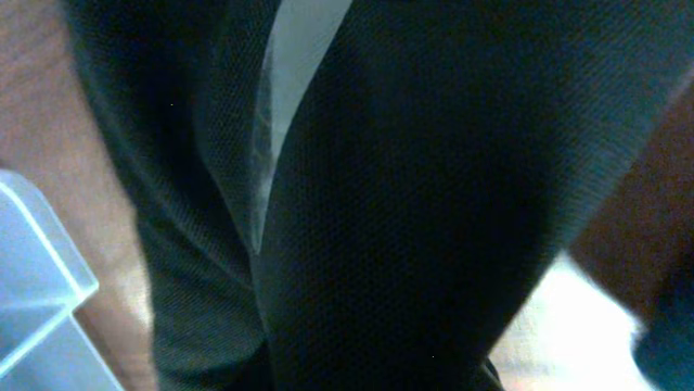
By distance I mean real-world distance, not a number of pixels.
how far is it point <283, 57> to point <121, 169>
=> 0.089 m
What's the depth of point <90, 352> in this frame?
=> 0.211 m
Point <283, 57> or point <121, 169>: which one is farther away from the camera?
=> Point <121, 169>
